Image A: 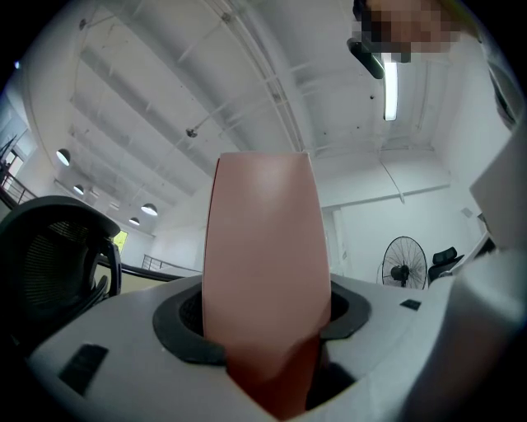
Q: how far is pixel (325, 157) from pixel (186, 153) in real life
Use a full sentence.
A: The direct distance between pixel (186, 153) and pixel (325, 157) works out to 3.32 m.
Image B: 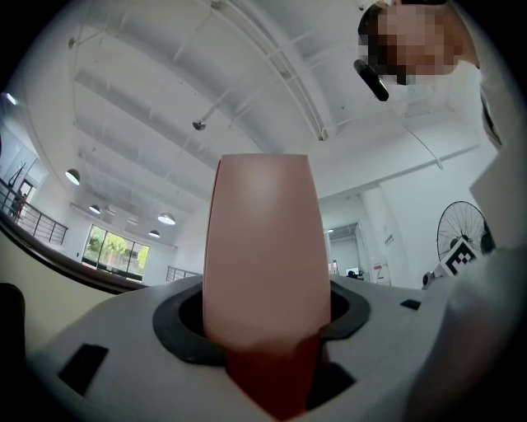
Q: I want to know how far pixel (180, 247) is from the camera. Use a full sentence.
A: In camera coordinates, pixel (180, 247) has a depth of 4.79 m.
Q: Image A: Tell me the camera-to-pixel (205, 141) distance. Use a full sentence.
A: The camera sees pixel (205, 141) at a depth of 2.59 m.
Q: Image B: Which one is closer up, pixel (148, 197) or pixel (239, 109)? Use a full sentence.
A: For pixel (148, 197) versus pixel (239, 109), closer to the camera is pixel (239, 109).
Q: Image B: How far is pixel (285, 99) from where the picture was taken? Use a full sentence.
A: Pixel (285, 99) lies at roughly 1.71 m from the camera.
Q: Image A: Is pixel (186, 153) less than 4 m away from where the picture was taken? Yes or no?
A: Yes.
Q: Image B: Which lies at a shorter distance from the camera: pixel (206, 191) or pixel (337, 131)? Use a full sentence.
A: Of pixel (206, 191) and pixel (337, 131), nearest the camera position is pixel (337, 131).
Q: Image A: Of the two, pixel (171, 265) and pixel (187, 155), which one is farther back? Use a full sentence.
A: Given pixel (171, 265) and pixel (187, 155), the farther one from the lens is pixel (171, 265).
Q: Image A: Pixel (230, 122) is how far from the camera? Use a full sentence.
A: Along the camera's viewing axis, pixel (230, 122) is 2.13 m out.
